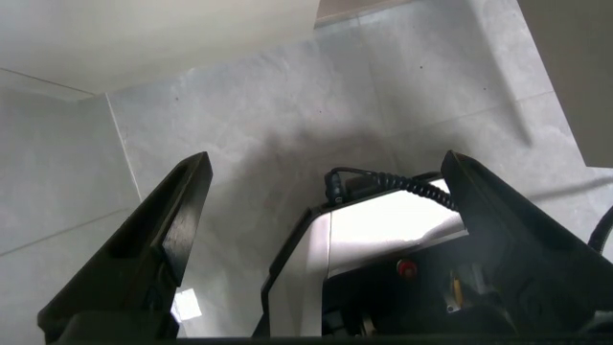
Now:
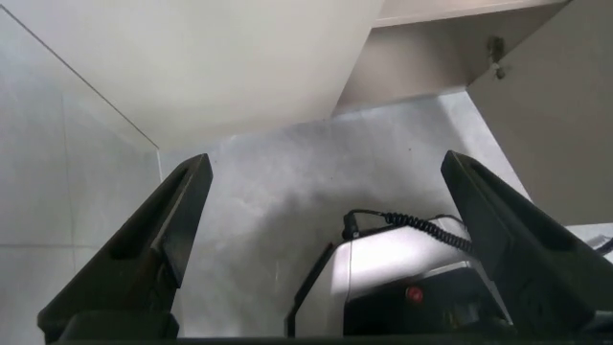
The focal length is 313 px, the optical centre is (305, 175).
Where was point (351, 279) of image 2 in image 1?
[332, 254]
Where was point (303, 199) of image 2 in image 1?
[286, 139]
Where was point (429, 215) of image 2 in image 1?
[439, 150]
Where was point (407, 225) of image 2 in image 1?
[403, 190]
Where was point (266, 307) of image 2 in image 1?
[252, 258]
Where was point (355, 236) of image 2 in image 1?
[338, 201]
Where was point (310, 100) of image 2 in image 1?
[272, 17]
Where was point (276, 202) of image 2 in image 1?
[254, 145]
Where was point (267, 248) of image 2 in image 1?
[248, 198]
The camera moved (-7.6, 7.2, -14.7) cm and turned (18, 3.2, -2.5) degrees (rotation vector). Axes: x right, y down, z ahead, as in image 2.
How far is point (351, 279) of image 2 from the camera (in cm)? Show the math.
Same point in image 1: (332, 254)
Lens distortion: small
With the camera's turn undone = (332, 254) rotated by (-18, -3.2, 2.5) degrees = (311, 372)
Parallax in y = 372 − 279 = 93 px
Pixels from centre = 372 − 175 = 197 px
Depth = (focal length × move down − pixels from centre × move ahead) ÷ parallax = (313 × 7.2 − 197 × (-14.7)) ÷ 93 = (2253.6 − (-2895.9)) ÷ 93 = 5149.5 ÷ 93 = 55.4 cm
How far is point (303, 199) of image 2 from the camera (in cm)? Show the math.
Same point in image 1: (286, 139)
Lens distortion: small
With the camera's turn undone = (286, 139) rotated by (-18, -3.2, 2.5) degrees = (267, 237)
Parallax in y = 237 − 199 = 38 px
Pixels from centre = 237 − 175 = 62 px
Depth = (focal length × move down − pixels from centre × move ahead) ÷ parallax = (313 × 7.2 − 62 × (-14.7)) ÷ 38 = (2253.6 − (-911.4)) ÷ 38 = 3165 ÷ 38 = 83.3 cm
